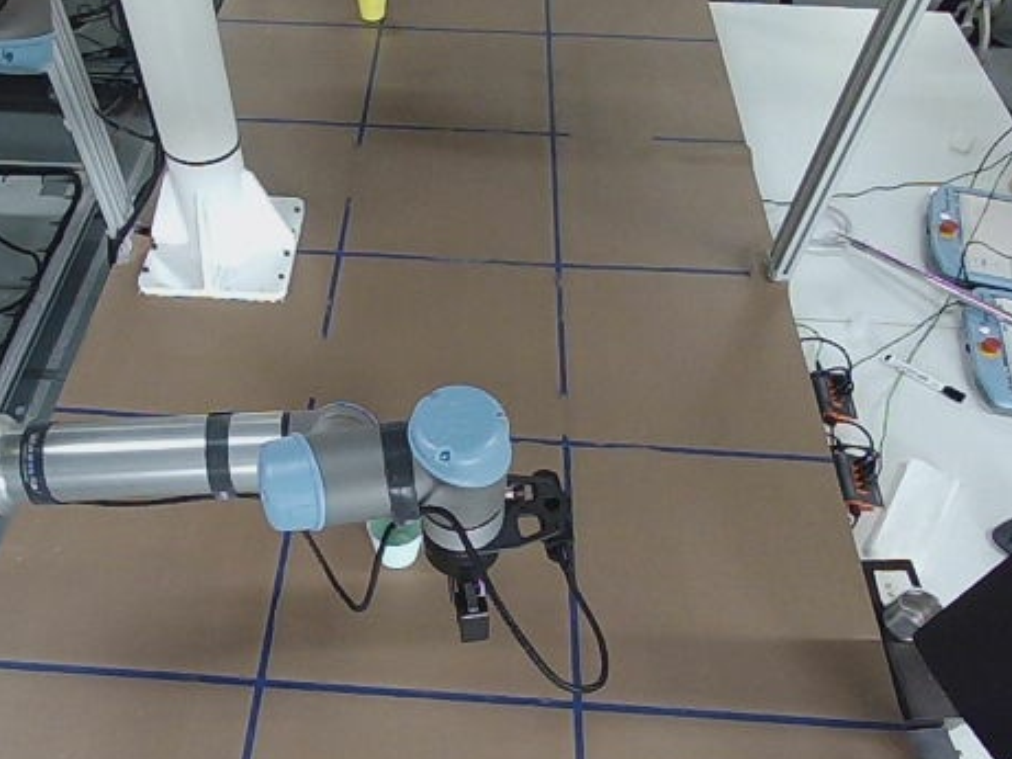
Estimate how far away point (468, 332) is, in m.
1.371
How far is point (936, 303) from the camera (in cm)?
156.3
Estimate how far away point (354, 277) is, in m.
1.448
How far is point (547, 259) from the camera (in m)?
1.474
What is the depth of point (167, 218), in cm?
143.2
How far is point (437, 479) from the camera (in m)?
0.608
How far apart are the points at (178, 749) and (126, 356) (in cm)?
66.3
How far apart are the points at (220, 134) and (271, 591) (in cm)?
70.1
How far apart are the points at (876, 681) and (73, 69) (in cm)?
140.3
